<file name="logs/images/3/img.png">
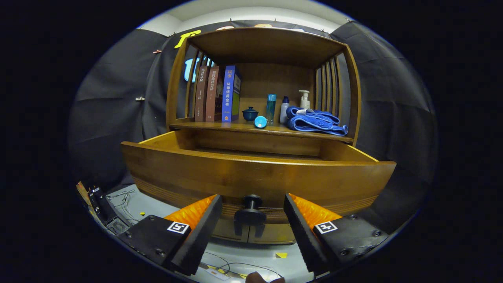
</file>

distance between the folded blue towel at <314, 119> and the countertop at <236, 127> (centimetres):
22.2
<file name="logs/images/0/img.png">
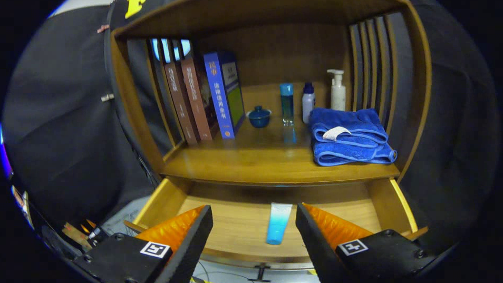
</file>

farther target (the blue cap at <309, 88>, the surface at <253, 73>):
surface at <253, 73>
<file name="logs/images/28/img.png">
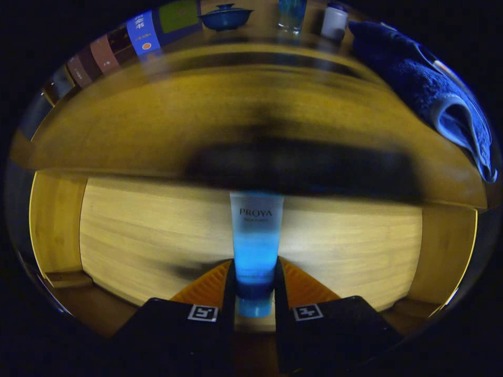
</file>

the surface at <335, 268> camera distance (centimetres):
13.2
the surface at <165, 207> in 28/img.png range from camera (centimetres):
15.0
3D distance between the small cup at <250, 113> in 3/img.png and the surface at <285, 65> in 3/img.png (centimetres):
38.8
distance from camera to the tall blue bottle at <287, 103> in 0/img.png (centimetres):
47.8
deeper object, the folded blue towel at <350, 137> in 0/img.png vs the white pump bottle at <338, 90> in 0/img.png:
white pump bottle
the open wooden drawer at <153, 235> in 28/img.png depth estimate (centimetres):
14.7
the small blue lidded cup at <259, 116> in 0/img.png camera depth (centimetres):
50.0
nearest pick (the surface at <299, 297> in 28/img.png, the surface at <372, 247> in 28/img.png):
surface at <299, 297> in 28/img.png
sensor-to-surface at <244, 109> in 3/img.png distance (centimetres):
63.9
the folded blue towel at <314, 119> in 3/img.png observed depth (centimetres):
32.9
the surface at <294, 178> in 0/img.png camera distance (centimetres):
30.8
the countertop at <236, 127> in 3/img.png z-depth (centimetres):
34.3
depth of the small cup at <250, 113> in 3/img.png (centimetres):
52.3
